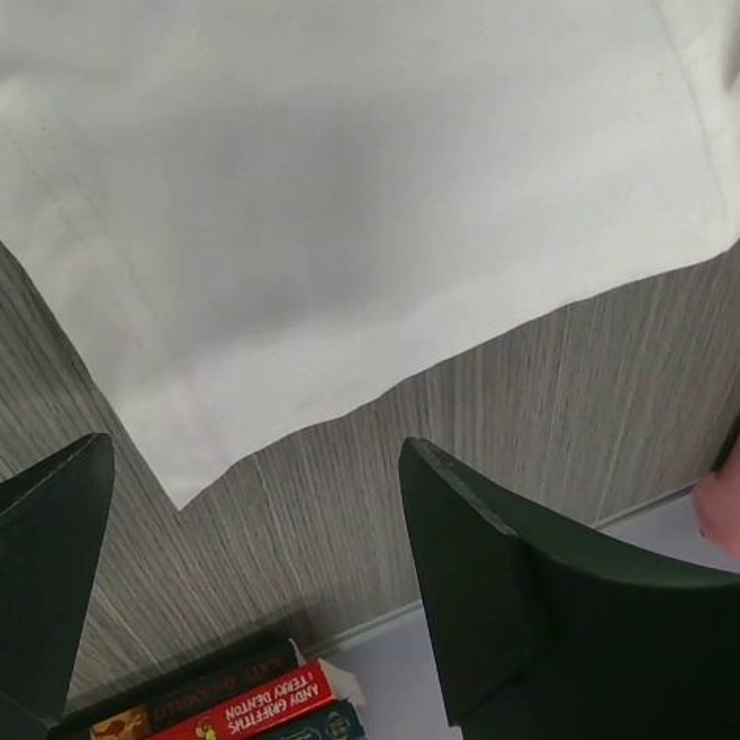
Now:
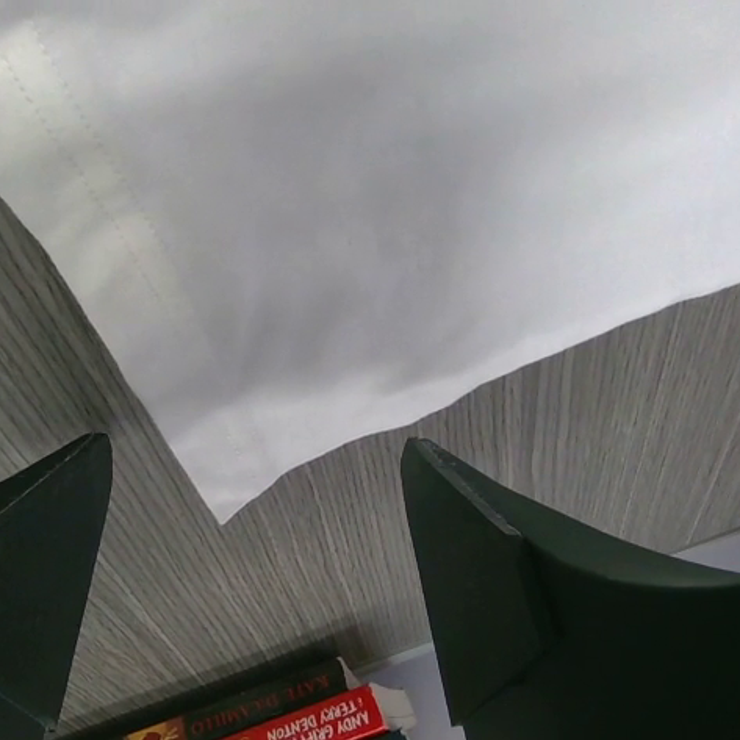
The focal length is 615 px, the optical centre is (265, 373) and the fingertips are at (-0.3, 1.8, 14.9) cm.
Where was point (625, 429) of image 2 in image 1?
[532, 417]
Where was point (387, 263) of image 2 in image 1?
[316, 276]
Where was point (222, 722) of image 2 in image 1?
[183, 705]
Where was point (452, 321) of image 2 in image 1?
[376, 324]
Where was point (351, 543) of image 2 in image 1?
[297, 529]
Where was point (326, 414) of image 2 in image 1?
[270, 407]
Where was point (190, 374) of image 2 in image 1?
[149, 374]
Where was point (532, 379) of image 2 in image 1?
[449, 373]
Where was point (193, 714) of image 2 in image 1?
[155, 700]
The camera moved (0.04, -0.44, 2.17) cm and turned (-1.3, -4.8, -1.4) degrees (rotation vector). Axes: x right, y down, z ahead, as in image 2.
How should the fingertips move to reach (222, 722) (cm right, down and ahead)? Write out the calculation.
Match in image 1: (183, 705)
Lens distortion: small
Corrected for the turn = (183, 705) rotated by (1.3, 4.8, 1.4) degrees = (228, 683)
Shift in y = 683 - 722 = -39 px
Pixels from centre = 683 - 373 = 310 px
Depth = (focal length * move down - pixels from centre * move ahead) / shift = (615 * (-0.44) - 310 * 2.17) / (-39) = (-270.6 - 672.7) / (-39) = -943.3 / (-39) = 24.2 cm
Right of the camera ≈ -1.7 cm
Down from the camera ≈ 13.9 cm
Offset = (right, down, depth) - fingertips = (-1.7, 13.9, 24.2) - (-0.3, 1.8, 14.9) = (-1.4, 12.1, 9.3) cm
Between the fingers? no
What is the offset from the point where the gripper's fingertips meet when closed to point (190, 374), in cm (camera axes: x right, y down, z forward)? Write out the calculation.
Match in image 1: (149, 374)
Lens distortion: small
Corrected for the turn = (149, 374) rotated by (1.3, 4.8, 1.4) degrees = (202, 358)
Shift in y = 358 - 374 = -16 px
Pixels from centre = 358 - 373 = -15 px
Depth = (focal length * move down - pixels from centre * move ahead) / shift = (615 * (-0.44) - (-15) * 2.17) / (-16) = (-270.6 - (-32.55)) / (-16) = -238.05 / (-16) = 14.9 cm
Right of the camera = (x - centre x) * depth / focal length = (190 - 265) * 14.9 / 615 = -1.8 cm
Down from the camera = (y - centre y) * depth / focal length = (374 - 373) * 14.9 / 615 = 0.0 cm
Offset = (right, down, depth) - fingertips = (-1.8, 0.0, 14.9) - (-0.3, 1.8, 14.9) = (-1.5, -1.8, 0.0) cm
Between the fingers? maybe
